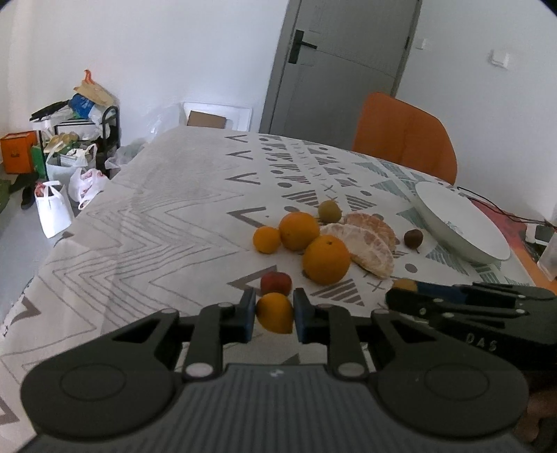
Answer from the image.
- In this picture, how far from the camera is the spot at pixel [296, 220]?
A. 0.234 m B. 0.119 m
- A.
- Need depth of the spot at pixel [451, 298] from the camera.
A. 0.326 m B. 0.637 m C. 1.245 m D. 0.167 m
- D.
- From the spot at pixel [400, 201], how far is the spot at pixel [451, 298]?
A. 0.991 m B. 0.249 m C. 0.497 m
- B.
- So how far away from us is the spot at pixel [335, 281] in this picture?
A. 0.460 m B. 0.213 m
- B.
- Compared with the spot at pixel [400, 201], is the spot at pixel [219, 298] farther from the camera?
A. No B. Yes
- A.
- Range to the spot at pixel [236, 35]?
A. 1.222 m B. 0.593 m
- A.
